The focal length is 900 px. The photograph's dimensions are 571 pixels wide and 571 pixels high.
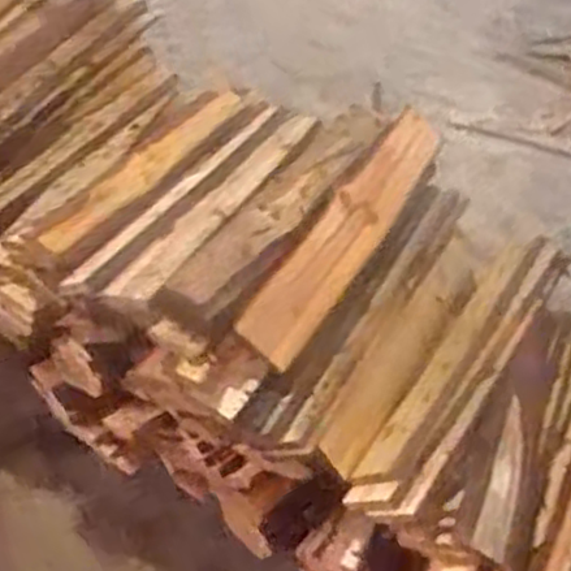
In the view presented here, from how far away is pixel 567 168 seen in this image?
2219 mm

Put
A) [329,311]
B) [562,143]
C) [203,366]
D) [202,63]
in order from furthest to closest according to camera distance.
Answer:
[202,63]
[562,143]
[329,311]
[203,366]

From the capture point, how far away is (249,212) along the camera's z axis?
117.4cm

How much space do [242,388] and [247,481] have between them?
178mm

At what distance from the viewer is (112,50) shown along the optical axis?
153.7 cm

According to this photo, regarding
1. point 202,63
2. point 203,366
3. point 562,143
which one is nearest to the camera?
point 203,366

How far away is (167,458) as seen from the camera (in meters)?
1.267

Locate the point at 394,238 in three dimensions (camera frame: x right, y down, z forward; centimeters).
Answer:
(15.2, -6.5, 124.8)

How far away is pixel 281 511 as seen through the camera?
1.177 meters

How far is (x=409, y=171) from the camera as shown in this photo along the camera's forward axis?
1294 mm

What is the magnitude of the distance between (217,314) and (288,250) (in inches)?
5.81

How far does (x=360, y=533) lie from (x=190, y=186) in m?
0.527

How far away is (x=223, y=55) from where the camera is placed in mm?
2536

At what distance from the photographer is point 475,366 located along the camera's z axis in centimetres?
118.9

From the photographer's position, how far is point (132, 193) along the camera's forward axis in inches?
48.85

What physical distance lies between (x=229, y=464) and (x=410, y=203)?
1.476ft

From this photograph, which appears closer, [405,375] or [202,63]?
[405,375]

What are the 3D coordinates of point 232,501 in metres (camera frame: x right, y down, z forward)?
(-0.073, 0.294, 1.210)

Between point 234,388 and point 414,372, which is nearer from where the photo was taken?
point 234,388

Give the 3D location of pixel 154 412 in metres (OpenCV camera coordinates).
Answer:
(-0.185, 0.179, 1.259)

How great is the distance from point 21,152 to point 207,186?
277 mm

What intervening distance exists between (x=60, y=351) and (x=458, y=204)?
63.2 cm

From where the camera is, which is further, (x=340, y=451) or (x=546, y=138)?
(x=546, y=138)
